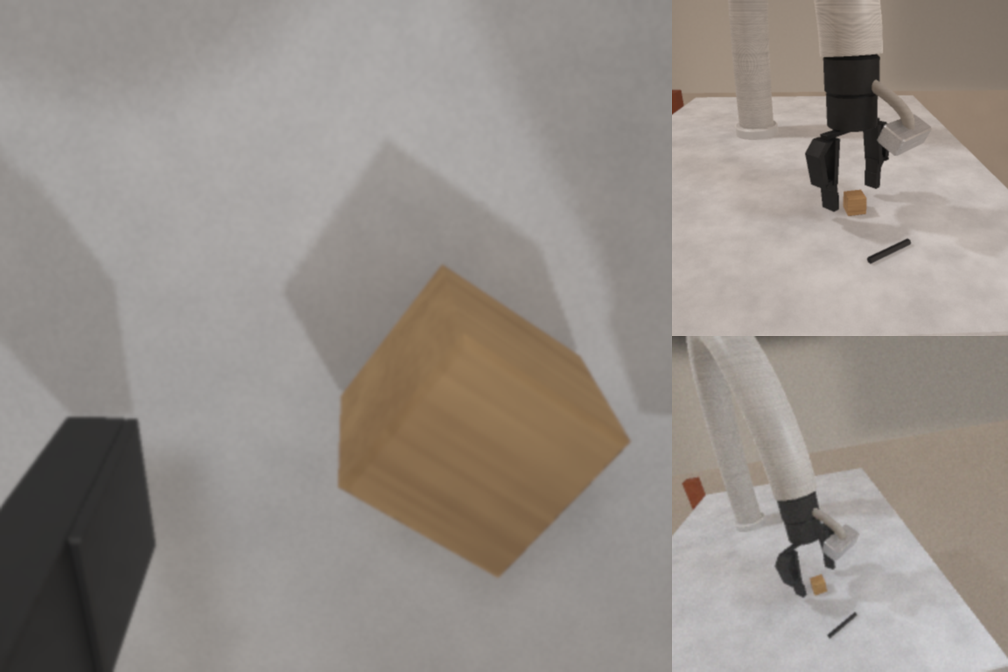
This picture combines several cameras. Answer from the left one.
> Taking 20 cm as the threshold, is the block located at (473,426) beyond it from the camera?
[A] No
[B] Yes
A
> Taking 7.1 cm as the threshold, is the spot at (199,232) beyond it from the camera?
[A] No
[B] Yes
B
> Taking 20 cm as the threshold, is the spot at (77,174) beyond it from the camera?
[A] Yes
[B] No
B
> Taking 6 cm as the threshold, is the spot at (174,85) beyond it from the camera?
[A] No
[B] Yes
B
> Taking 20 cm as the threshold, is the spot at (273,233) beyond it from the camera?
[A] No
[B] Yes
A
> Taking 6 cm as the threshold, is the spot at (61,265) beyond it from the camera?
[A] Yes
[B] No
A
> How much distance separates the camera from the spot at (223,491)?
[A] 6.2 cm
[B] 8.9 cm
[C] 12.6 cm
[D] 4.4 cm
C
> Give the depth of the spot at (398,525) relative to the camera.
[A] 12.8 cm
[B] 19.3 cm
A
